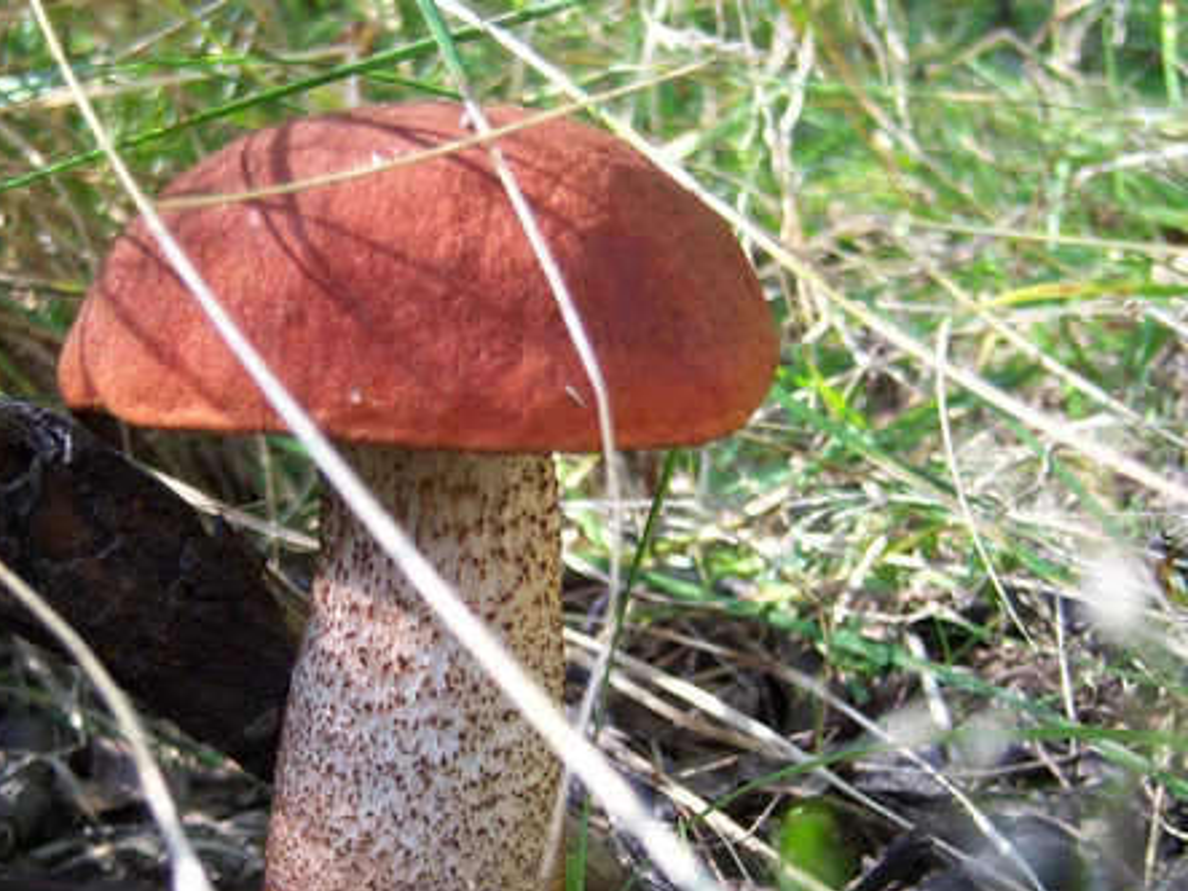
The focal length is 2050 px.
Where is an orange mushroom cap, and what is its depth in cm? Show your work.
Position in the image: (430, 291)
Edges: (92, 291), (762, 296)
Apparent span = √((762 − 92)² + (296 − 291)²) = 670 px
True span ≈ 8.6 cm
Distance from the camera = focal length × true span / apparent span = 2050 × 8.6 / 670 = 26.3 cm
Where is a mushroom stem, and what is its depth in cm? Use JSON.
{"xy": [417, 774], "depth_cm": 30.5}
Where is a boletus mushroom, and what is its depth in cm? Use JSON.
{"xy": [462, 473], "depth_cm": 29.4}
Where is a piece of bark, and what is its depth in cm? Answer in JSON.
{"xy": [122, 572], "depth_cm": 32.7}
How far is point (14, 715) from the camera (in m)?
0.416
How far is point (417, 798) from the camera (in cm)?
30.5
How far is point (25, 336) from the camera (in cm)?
42.6
